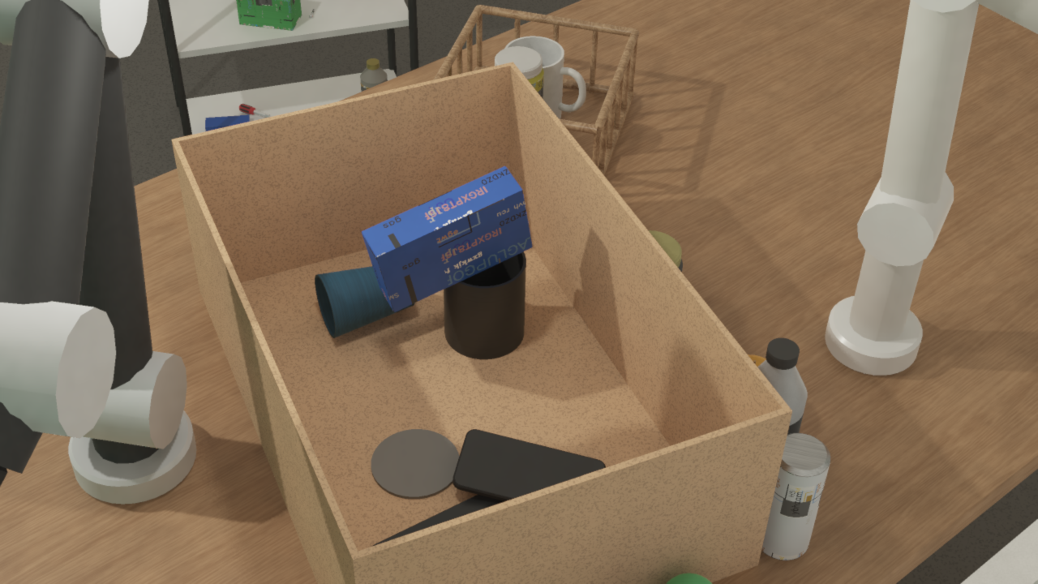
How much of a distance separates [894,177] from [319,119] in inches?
24.50

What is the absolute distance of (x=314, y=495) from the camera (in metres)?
1.158

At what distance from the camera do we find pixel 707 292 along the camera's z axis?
1617 millimetres

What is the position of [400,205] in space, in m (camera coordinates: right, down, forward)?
(-0.143, -0.104, 1.638)

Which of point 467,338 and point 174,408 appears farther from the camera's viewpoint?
point 467,338

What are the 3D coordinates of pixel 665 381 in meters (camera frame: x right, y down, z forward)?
(0.151, 0.092, 1.399)

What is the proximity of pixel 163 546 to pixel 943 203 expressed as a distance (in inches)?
33.85

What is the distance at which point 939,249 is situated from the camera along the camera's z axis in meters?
1.684

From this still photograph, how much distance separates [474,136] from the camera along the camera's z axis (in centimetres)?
161.9

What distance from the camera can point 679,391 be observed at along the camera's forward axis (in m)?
1.373

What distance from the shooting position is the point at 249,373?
1.360 meters

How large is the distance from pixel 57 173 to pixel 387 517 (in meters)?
0.509

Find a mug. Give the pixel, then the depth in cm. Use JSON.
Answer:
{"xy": [487, 311], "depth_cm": 147.3}

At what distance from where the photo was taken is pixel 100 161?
1176mm

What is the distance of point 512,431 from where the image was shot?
1444 millimetres

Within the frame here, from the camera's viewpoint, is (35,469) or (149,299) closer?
(35,469)

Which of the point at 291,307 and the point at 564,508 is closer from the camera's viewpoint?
the point at 564,508

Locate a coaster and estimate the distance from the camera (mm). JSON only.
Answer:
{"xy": [414, 464], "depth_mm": 1402}

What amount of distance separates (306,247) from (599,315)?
14.43 inches
